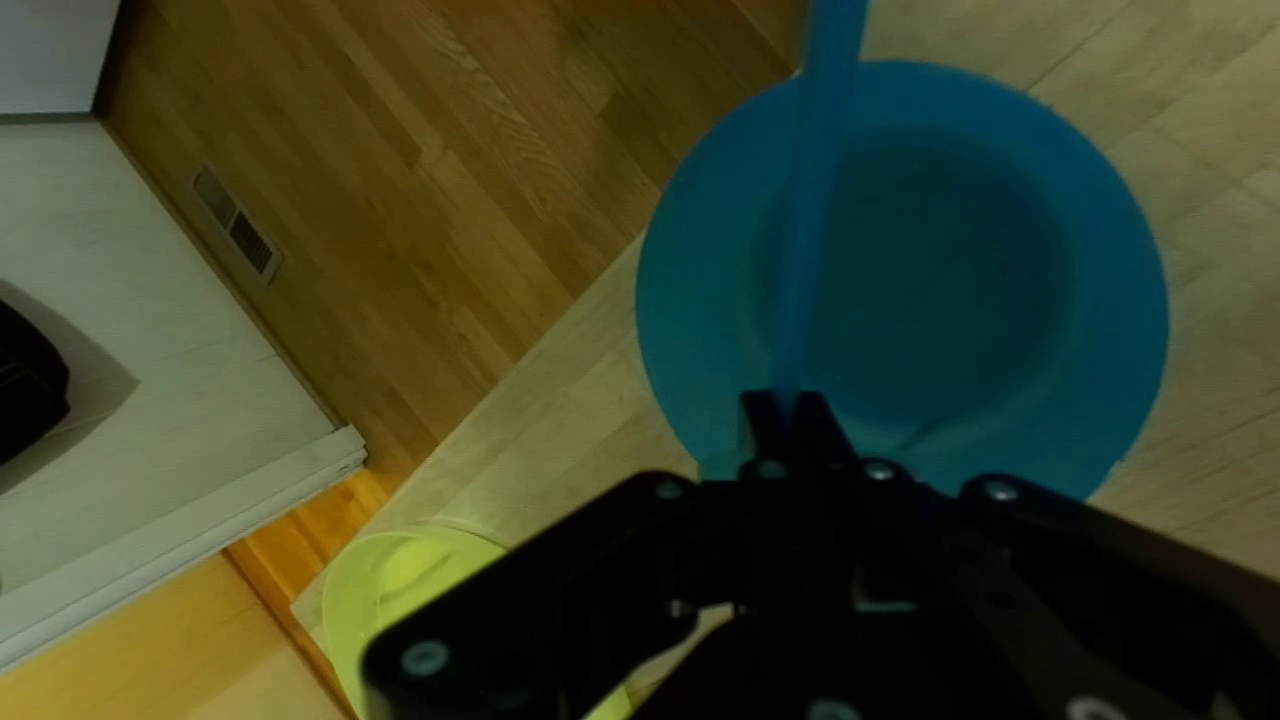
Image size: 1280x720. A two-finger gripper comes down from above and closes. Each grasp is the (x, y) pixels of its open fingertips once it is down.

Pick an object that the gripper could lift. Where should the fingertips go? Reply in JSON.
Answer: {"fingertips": [[452, 501], [456, 556]]}

